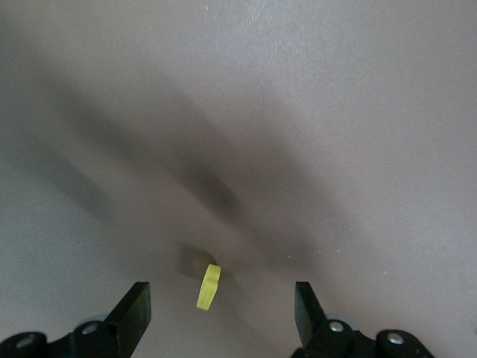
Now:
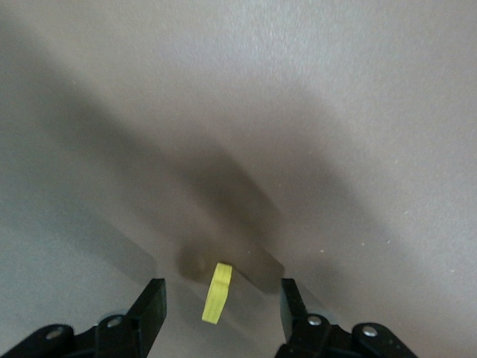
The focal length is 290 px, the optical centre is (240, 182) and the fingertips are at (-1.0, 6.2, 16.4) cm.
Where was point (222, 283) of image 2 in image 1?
[213, 280]
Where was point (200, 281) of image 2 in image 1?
[194, 277]
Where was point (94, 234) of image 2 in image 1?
[95, 231]
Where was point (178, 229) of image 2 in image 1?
[172, 228]
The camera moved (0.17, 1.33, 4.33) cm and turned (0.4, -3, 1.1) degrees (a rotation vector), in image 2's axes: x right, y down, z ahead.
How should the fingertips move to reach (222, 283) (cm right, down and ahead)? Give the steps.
Same point in image 1: (213, 280)
Lens distortion: small
With the camera's turn undone = (213, 280) rotated by (-0.4, 3, -1.1) degrees = (230, 282)
Parallax in x = 230 - 222 = 8 px, too small to triangulate
Depth ≈ 14.2 cm
Right of the camera = (x - centre x) · depth / focal length = (222 - 240) · 14.2 / 290 = -0.9 cm
Down from the camera = (y - centre y) · depth / focal length = (283 - 182) · 14.2 / 290 = 4.9 cm
From the fingertips = (right, down, depth) - fingertips = (-0.9, 4.9, 14.2) - (-1.0, 6.2, 16.4) = (0.1, -1.3, -2.2) cm
Between the fingers? maybe
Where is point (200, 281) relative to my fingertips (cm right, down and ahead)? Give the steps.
Same point in image 1: (194, 277)
Lens distortion: small
With the camera's turn undone = (194, 277) rotated by (-0.4, 3, -1.1) degrees = (211, 279)
Parallax in x = 211 - 200 = 11 px
Pixels from centre = 211 - 240 = -29 px
Depth = (focal length · move right - pixels from centre · move ahead) / parallax = (290 · 0.17 - (-29) · 4.33) / 11 = (49.3 - (-125.57)) / 11 = 174.87 / 11 = 15.9 cm
Right of the camera = (x - centre x) · depth / focal length = (200 - 240) · 15.9 / 290 = -2.2 cm
Down from the camera = (y - centre y) · depth / focal length = (281 - 182) · 15.9 / 290 = 5.4 cm
From the fingertips = (right, down, depth) - fingertips = (-2.2, 5.4, 15.9) - (-1.0, 6.2, 16.4) = (-1.2, -0.8, -0.5) cm
Between the fingers? yes
